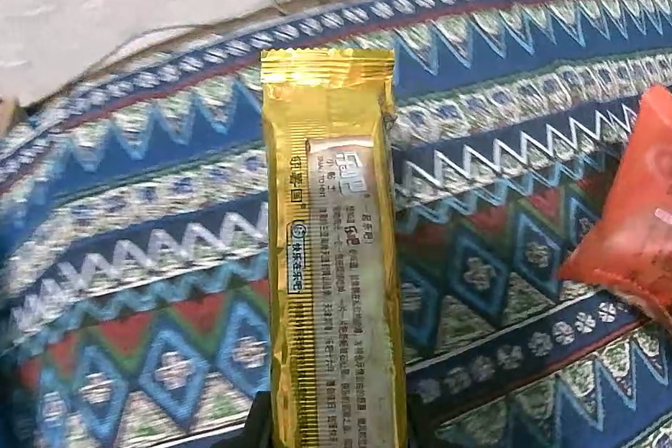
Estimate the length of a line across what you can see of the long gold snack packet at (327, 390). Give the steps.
Actual size ~ 3.3 cm
Edges: (271, 393), (405, 387)
Size in the image = sqrt((405 - 271)**2 + (393 - 387)**2) = 134 px
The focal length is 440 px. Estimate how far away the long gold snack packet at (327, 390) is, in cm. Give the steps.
Depth = focal length * actual size / size in the image = 440 * 3.3 / 134 = 10.8 cm
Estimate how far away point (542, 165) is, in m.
0.227
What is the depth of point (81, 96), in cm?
23.9
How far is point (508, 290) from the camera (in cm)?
20.5
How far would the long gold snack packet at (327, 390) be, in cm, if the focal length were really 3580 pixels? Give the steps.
Depth = focal length * actual size / size in the image = 3580 * 3.3 / 134 = 88.2 cm
